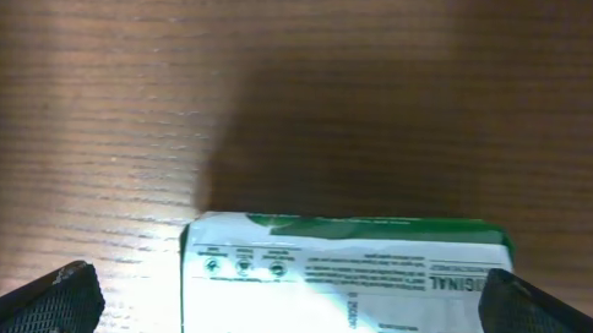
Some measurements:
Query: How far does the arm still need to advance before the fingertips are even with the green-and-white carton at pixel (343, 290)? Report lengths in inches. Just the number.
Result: 0.3
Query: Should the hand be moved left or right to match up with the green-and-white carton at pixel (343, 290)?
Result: right
